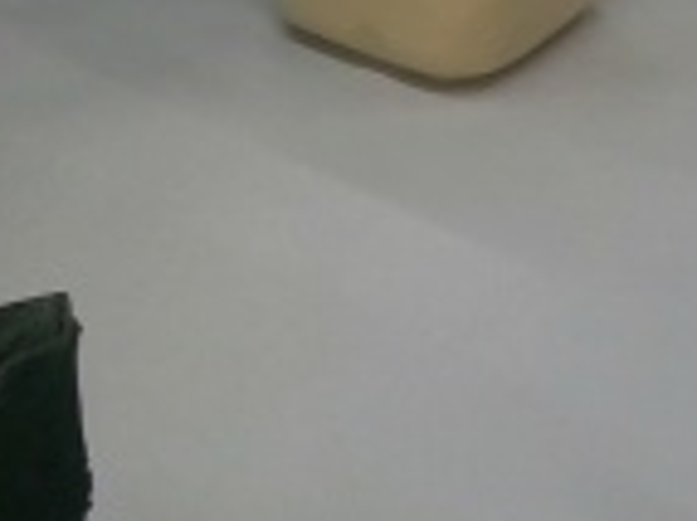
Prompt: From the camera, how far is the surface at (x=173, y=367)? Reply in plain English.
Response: I'd say 21.8 centimetres.

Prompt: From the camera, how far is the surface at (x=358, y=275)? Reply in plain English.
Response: I'd say 23.8 centimetres.

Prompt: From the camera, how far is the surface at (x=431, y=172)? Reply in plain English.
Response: I'd say 26.6 centimetres.

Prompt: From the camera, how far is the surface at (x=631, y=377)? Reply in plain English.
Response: I'd say 20.8 centimetres.

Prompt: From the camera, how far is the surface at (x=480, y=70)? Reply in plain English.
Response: I'd say 28.6 centimetres.

